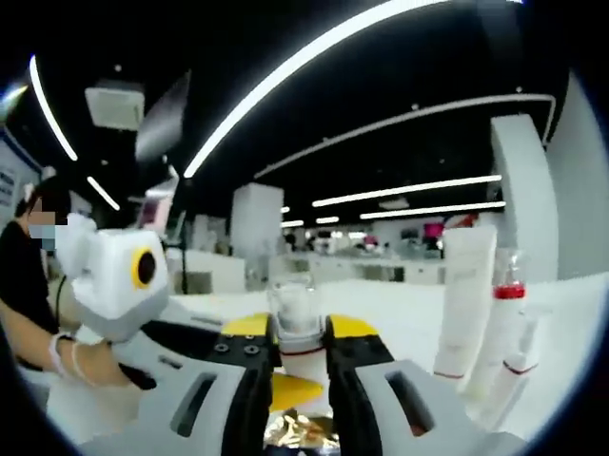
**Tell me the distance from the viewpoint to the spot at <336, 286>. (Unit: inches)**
Around 35.1in

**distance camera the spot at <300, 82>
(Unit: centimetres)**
Around 204.2cm

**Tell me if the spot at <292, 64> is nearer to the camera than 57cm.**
Nope

